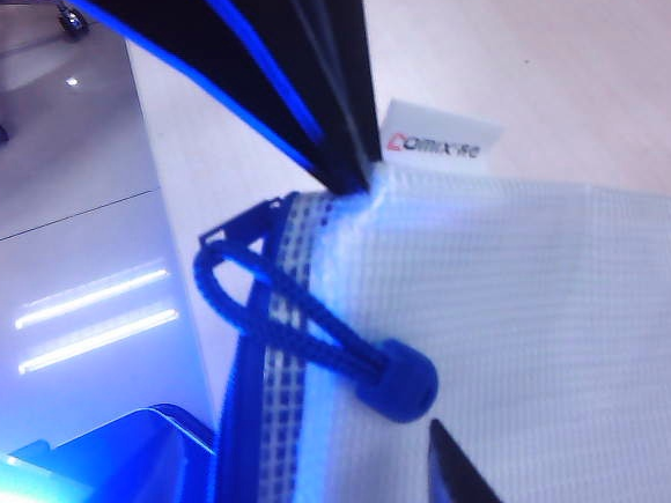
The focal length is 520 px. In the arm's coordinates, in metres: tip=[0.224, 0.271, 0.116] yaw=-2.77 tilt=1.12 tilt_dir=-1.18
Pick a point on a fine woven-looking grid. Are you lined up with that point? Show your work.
Fine woven-looking grid: at (284, 369)
Where the gripper would land if lowered straight down: (313, 436)
Error right in the picture: about -0.005 m
Error up in the picture: about 0.009 m
Picture right, in the arm's axes = (cos(yaw), sin(yaw)) = (cos(-2.77), sin(-2.77)) = (-0.932, -0.363)
Picture up, in the arm's axes = (-sin(yaw), cos(yaw)) = (0.363, -0.932)
Move = error right * picture right + error up * picture up = -0.005 * (-0.932, -0.363) + 0.009 * (0.363, -0.932) = (0.008, -0.007) m
New position = tip + move = (0.224, 0.271) + (0.008, -0.007) = (0.232, 0.264) m
Distance to move = sqrt(0.008^2 + (-0.007)^2) = 0.011 m
Lined up (within 0.02 m)? 0.011 < 0.02, so yes
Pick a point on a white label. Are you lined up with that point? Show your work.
White label: at (410, 121)
Where the gripper would land if lowered straight down: (313, 436)
Error right in the picture: about 0.019 m
Error up in the picture: about 0.054 m
Picture right, in the arm's axes = (cos(yaw), sin(yaw)) = (cos(-2.77), sin(-2.77)) = (-0.932, -0.363)
Picture up, in the arm's axes = (-sin(yaw), cos(yaw)) = (0.363, -0.932)
Move = error right * picture right + error up * picture up = 0.019 * (-0.932, -0.363) + 0.054 * (0.363, -0.932) = (0.002, -0.057) m
New position = tip + move = (0.224, 0.271) + (0.002, -0.057) = (0.226, 0.214) m
Distance to move = sqrt(0.002^2 + (-0.057)^2) = 0.057 m
Lined up (within 0.02 m)? 0.057 >= 0.02, so no
